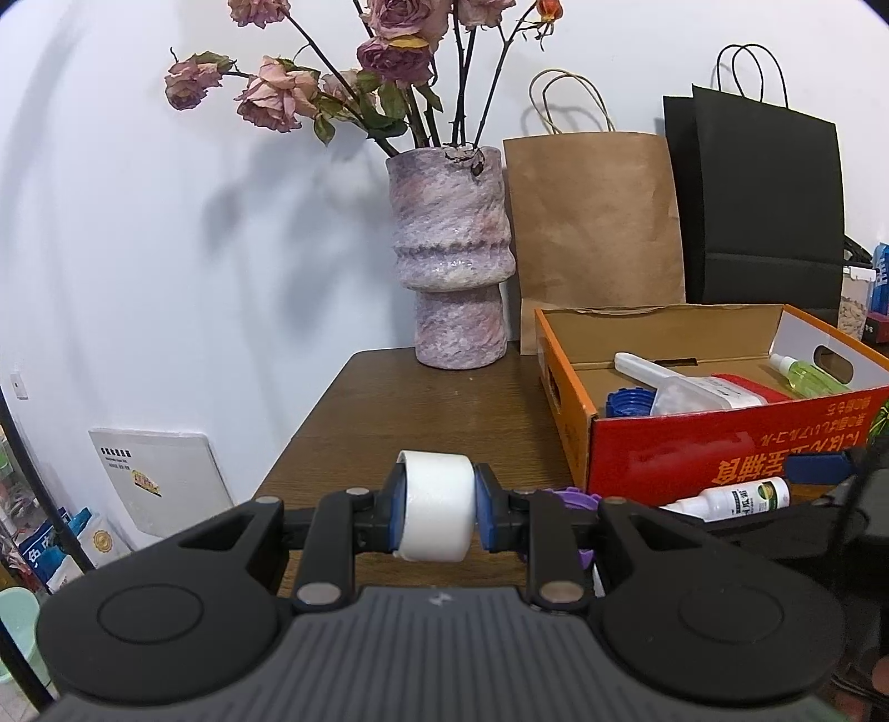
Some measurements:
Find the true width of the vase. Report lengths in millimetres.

125 millimetres

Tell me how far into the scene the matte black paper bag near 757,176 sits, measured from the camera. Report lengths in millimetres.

344 millimetres

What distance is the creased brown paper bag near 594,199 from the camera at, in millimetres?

429 millimetres

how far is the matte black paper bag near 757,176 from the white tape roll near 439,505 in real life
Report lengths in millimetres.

515 millimetres

